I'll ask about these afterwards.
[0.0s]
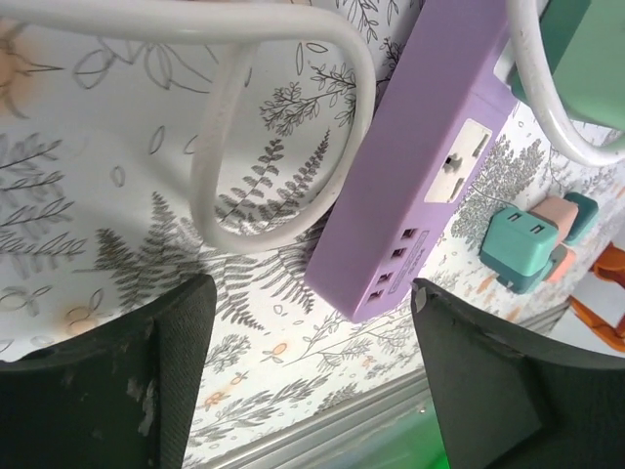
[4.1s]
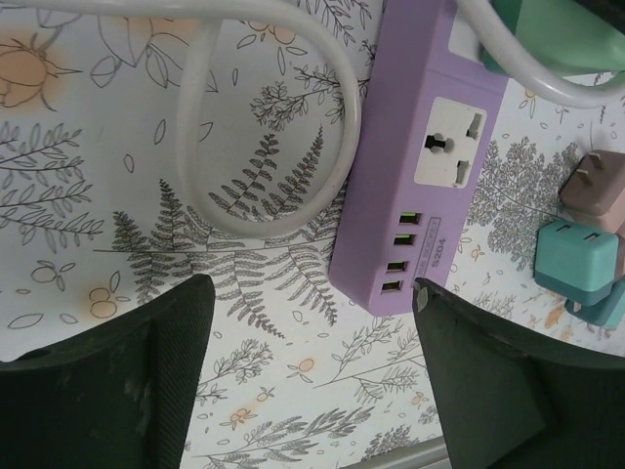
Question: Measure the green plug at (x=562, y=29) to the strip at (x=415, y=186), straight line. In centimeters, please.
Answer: 7 centimeters

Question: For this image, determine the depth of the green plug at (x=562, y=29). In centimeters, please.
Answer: 12 centimeters

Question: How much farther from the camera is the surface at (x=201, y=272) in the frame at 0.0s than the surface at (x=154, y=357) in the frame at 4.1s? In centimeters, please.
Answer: 6 centimeters

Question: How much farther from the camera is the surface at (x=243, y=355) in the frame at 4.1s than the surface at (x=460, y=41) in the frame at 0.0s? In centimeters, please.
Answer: 6 centimeters

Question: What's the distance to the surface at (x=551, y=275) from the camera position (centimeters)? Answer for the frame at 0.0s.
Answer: 38 centimeters

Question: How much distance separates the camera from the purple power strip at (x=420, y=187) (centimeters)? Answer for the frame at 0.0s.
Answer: 14 centimeters

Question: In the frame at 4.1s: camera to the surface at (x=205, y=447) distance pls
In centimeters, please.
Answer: 19 centimeters

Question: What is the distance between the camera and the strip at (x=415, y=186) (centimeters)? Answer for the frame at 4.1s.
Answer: 15 centimeters

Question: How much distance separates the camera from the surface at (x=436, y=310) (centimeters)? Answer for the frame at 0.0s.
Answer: 12 centimeters

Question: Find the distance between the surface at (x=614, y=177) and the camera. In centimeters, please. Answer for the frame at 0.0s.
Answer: 42 centimeters

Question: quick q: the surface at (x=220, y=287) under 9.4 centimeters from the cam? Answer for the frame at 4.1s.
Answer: No

